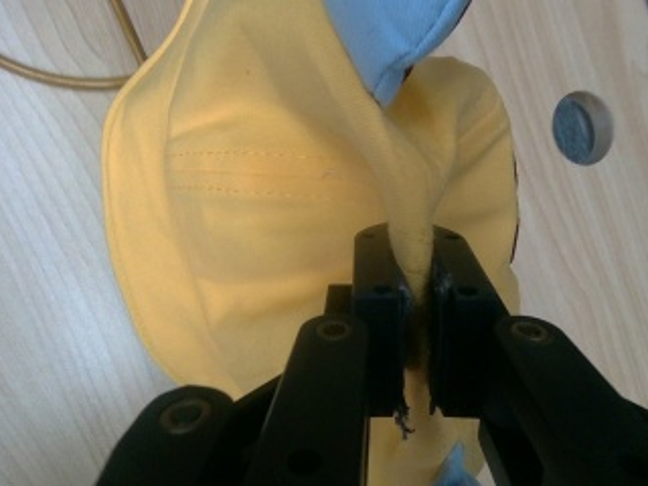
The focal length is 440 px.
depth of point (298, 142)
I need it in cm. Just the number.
13.6

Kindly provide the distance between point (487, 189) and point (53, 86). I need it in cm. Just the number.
21.4

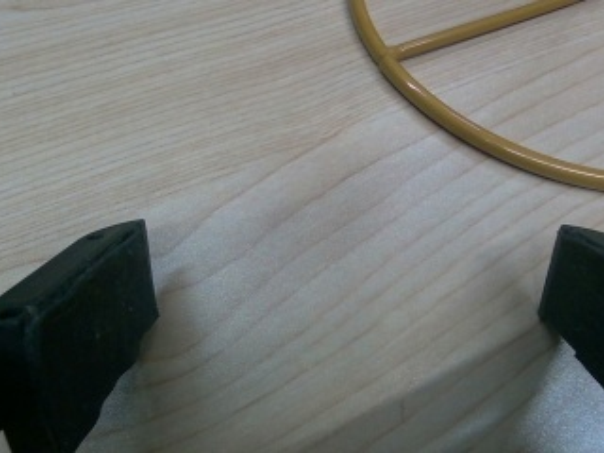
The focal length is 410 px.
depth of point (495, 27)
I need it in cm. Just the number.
13.4

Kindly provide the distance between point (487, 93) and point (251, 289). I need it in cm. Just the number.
9.2

